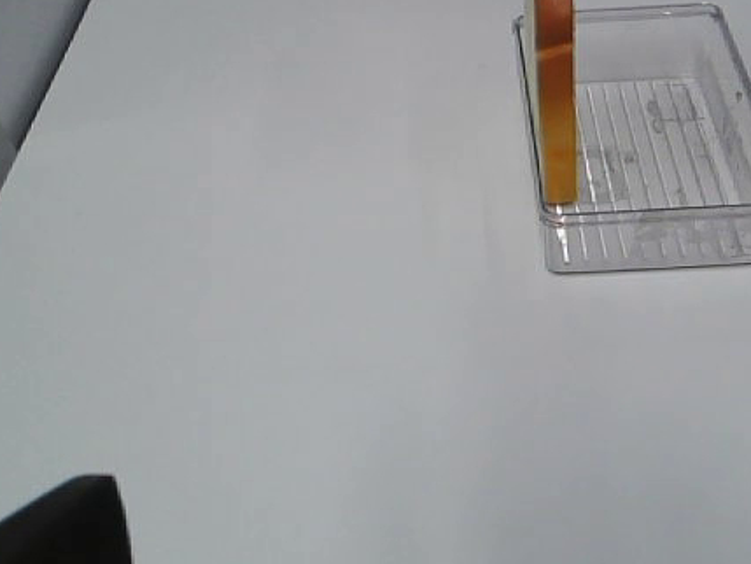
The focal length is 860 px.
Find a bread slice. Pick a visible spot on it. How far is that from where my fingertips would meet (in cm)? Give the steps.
Where the fingertips would meet: at (474, 530), depth ~ 12.1 cm
Bread slice: at (550, 9), depth ~ 43.5 cm
Forward = object depth - fingertip depth = 43.5 - 12.1 = 31.4 cm
Right of the fingertips ~ 3.8 cm
Down from the fingertips ~ -17.9 cm
Straight-line distance = sqrt(forward**2 + right**2 + down**2) = sqrt(31.4**2 + 3.8**2 + (-17.9)**2) = 36.3 cm
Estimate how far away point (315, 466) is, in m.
0.403
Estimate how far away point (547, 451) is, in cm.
40.7
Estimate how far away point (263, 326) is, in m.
0.459
